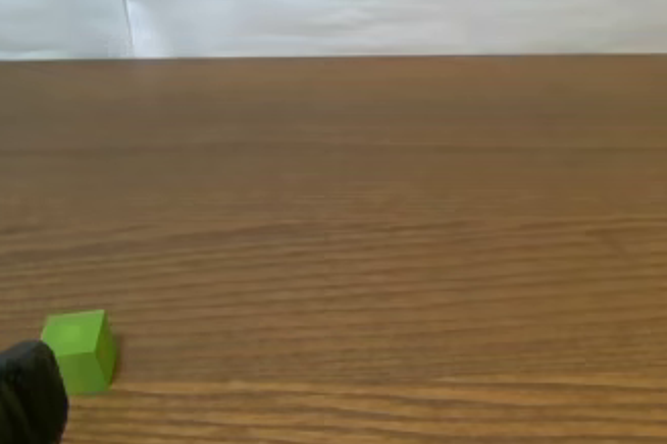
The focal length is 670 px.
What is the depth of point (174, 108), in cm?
53.9
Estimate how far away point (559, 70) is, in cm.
60.1
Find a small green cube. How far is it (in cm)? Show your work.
Location: (78, 337)
Endpoints: (75, 312), (84, 391)
Apparent span = sqrt((84 - 75)**2 + (391 - 312)**2) = 80 px
True span ~ 3.6 cm
Depth = focal length * true span / apparent span = 670 * 3.6 / 80 = 30.1 cm
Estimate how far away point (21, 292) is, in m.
0.361
